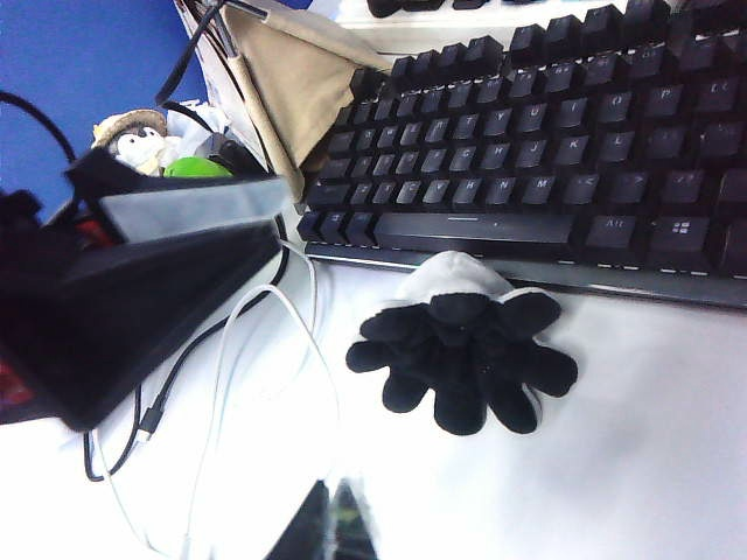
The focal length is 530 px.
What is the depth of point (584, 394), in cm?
22.1
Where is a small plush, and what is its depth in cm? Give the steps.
Position in the image: (455, 335)
Edges: (381, 309), (561, 396)
Span in pixels = √((561 − 381)² + (396 − 309)²) = 200 px
Physical span ≈ 8.3 cm
Distance from the camera = focal length × physical span / span in pixels = 530 × 8.3 / 200 = 22.0 cm
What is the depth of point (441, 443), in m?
0.25
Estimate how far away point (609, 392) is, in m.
0.22
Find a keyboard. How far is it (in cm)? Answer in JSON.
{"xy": [574, 156], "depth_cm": 22.8}
